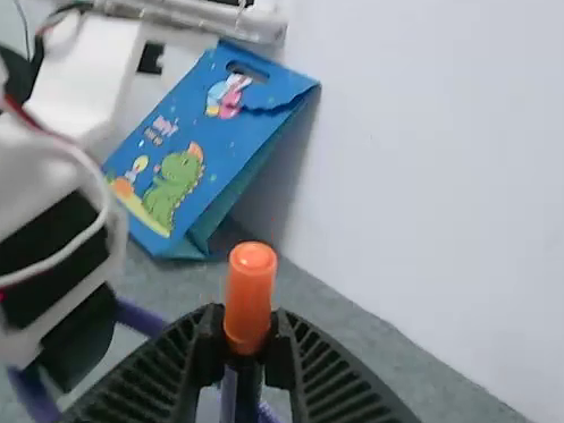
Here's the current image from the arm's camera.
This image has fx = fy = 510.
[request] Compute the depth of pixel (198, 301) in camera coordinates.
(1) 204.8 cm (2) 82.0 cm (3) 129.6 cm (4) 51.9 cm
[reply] 4
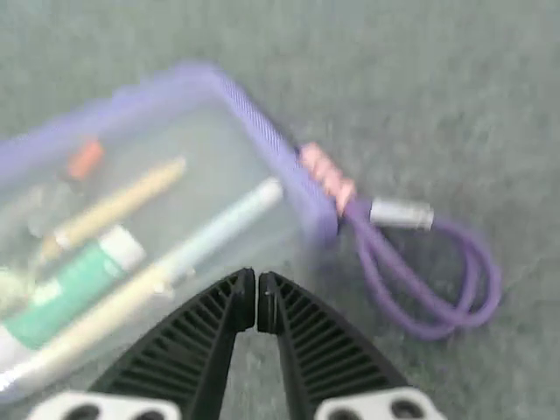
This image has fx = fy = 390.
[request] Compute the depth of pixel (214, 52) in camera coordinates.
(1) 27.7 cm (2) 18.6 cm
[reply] 1
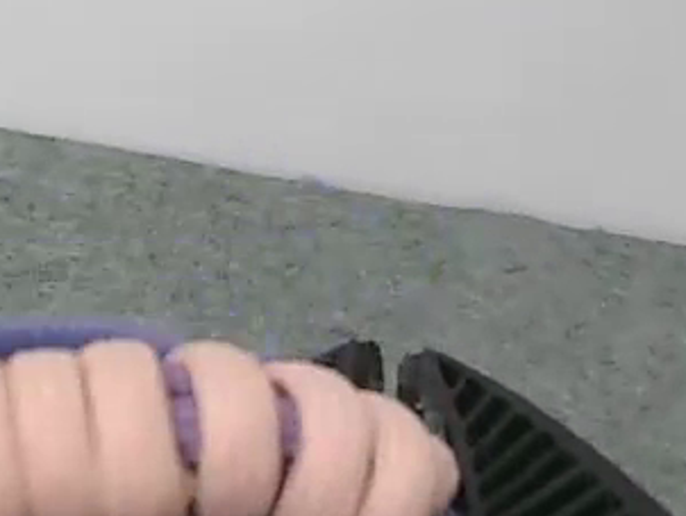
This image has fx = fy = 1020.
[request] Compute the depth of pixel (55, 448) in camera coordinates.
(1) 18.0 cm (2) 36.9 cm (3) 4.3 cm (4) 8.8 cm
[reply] 4
